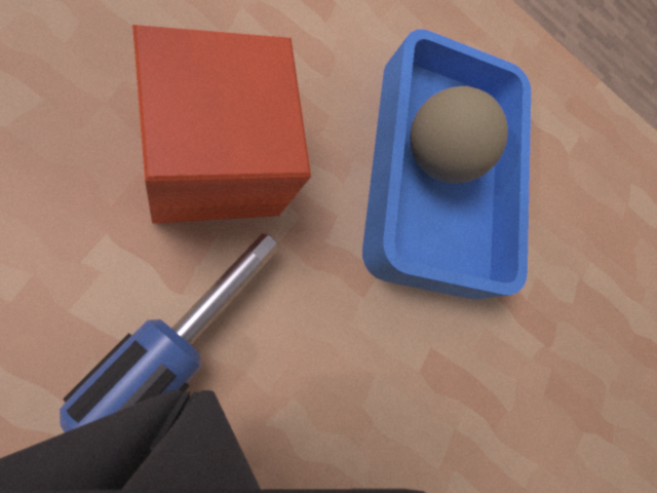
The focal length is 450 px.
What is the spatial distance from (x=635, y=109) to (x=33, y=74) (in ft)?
6.007

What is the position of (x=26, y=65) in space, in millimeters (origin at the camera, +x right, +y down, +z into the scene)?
(-118, -70, 174)

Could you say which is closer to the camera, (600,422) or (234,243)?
(234,243)

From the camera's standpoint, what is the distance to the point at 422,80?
0.232 m

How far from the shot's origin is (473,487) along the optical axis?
0.198 metres

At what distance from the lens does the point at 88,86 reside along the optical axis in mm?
180

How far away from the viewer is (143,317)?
169 millimetres

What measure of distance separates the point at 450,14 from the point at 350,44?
0.069m

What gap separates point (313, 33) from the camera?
0.722 ft

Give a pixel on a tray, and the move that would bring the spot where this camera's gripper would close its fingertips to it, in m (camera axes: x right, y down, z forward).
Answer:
(439, 211), offset (0.092, -0.060, 0.095)

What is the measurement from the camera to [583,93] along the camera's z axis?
275 mm

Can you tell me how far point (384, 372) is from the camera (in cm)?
19.6

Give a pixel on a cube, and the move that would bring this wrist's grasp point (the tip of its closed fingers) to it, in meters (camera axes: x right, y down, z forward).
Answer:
[219,123], offset (0.003, -0.081, 0.017)

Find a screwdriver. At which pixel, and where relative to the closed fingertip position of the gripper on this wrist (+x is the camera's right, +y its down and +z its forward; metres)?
(159, 349), offset (-0.017, -0.009, 0.021)

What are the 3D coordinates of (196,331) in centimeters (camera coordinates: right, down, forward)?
(-4.7, 3.0, 15.8)

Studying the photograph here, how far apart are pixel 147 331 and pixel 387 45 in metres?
0.182

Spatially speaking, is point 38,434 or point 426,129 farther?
point 426,129

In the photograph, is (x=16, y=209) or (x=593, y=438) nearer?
(x=16, y=209)

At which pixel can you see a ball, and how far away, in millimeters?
[458, 135], 184 millimeters

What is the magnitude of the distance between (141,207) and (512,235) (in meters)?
0.165

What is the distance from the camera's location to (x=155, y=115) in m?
0.135
